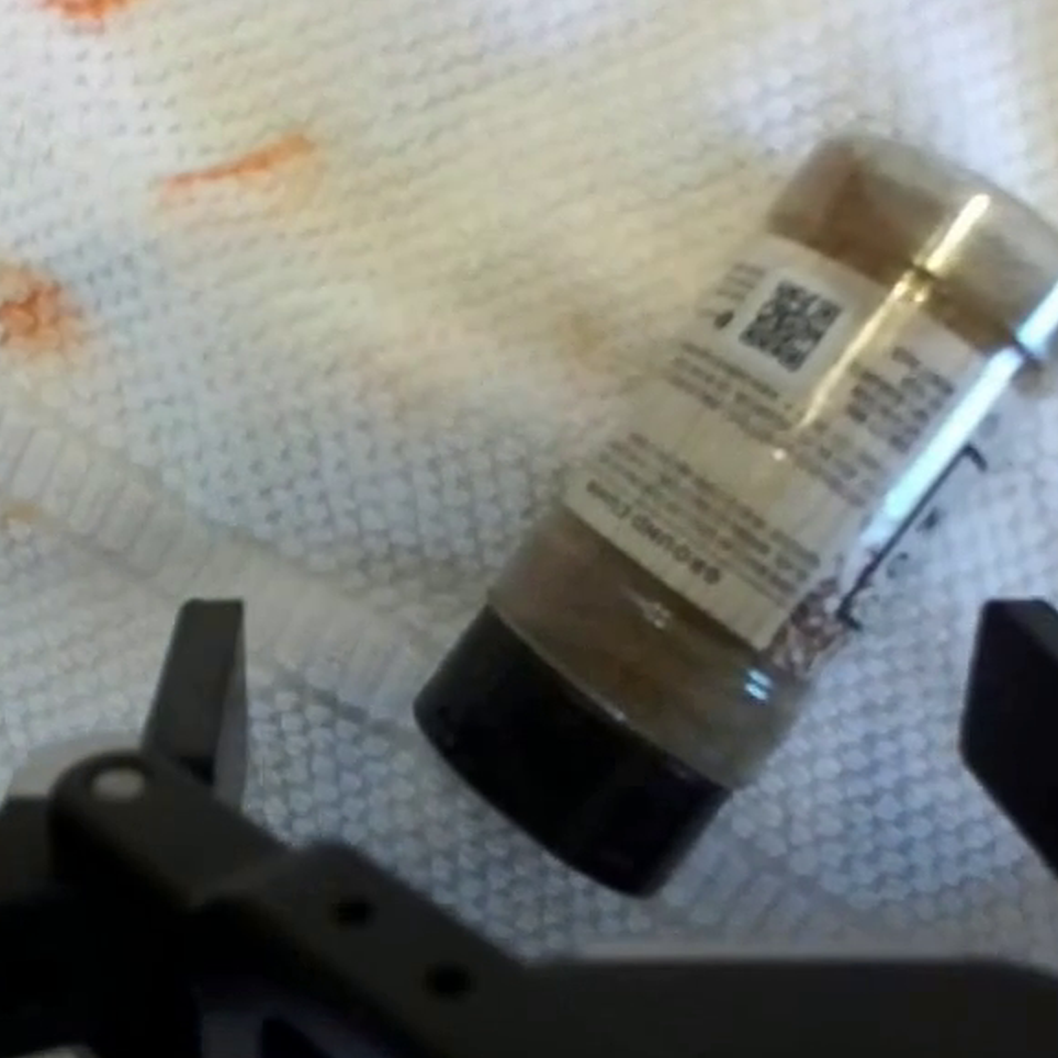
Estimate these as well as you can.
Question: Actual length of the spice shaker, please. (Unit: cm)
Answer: About 10.3 centimetres, I think.

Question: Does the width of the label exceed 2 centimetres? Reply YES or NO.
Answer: YES.

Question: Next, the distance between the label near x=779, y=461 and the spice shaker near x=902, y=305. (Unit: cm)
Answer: Roughly 2.5 centimetres in a straight line.

